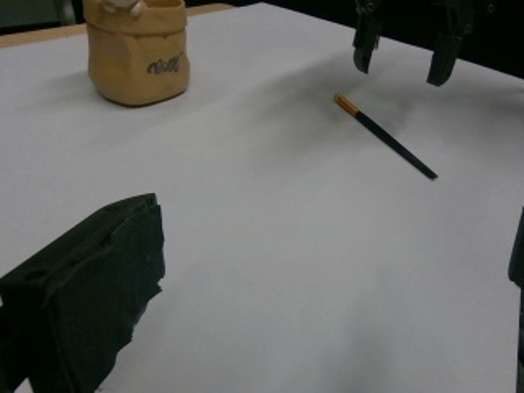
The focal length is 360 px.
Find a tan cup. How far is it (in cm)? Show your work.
Location: (138, 56)
Endpoints: (88, 54), (186, 48)
Apparent size = sqrt((186 - 88)**2 + (54 - 48)**2) = 98 px
Real size ~ 7.9 cm
Depth = focal length * real size / apparent size = 360 * 7.9 / 98 = 29.0 cm
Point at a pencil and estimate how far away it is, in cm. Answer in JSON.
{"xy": [339, 99], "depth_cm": 37.1}
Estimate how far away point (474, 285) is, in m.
0.206
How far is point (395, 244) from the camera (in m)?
0.223
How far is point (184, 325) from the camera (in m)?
0.161
